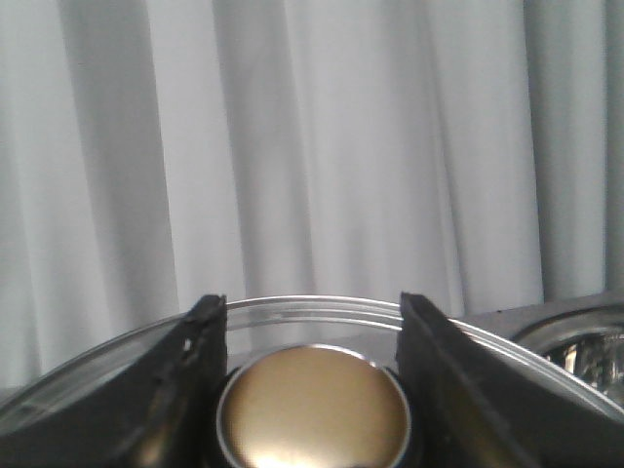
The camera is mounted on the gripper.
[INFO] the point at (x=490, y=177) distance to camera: 63.0 cm
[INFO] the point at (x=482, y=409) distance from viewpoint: 7.1 cm
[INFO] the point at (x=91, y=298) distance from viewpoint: 62.5 cm
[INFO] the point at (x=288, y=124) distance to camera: 62.0 cm
